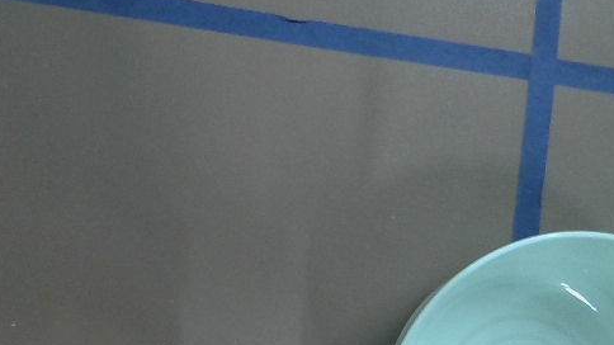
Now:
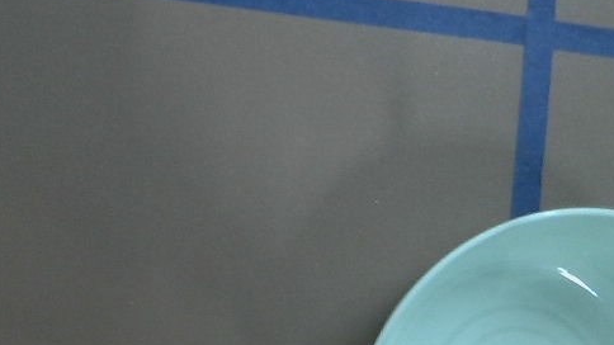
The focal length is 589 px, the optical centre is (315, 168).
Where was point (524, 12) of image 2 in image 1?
[529, 50]
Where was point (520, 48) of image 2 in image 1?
[525, 83]
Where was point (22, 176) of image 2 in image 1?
[78, 186]
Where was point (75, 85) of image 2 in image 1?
[127, 106]
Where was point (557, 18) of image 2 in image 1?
[559, 56]
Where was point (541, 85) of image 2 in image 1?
[543, 116]
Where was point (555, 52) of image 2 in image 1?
[556, 87]
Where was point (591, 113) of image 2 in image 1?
[588, 143]
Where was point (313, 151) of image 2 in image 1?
[337, 170]
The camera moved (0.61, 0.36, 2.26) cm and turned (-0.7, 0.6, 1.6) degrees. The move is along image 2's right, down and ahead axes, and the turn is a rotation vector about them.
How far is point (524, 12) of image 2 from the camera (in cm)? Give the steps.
Same point in image 1: (529, 50)
Lens distortion: small
Corrected for the turn = (529, 50) rotated by (0.7, -0.6, -1.6) degrees = (519, 37)
Parallax in y = 37 - 12 = 25 px
Pixels from centre = 37 - 168 = -131 px
Depth = (focal length * move down - pixels from centre * move ahead) / parallax = (589 * 0.36 - (-131) * 2.26) / 25 = (212.04 - (-296.06)) / 25 = 508.1 / 25 = 20.3 cm
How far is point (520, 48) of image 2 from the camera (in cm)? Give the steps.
Same point in image 1: (525, 83)
Lens distortion: small
Corrected for the turn = (525, 83) rotated by (0.7, -0.6, -1.6) degrees = (516, 70)
Parallax in y = 70 - 48 = 22 px
Pixels from centre = 70 - 168 = -98 px
Depth = (focal length * move down - pixels from centre * move ahead) / parallax = (589 * 0.36 - (-98) * 2.26) / 22 = (212.04 - (-221.48)) / 22 = 433.52 / 22 = 19.7 cm
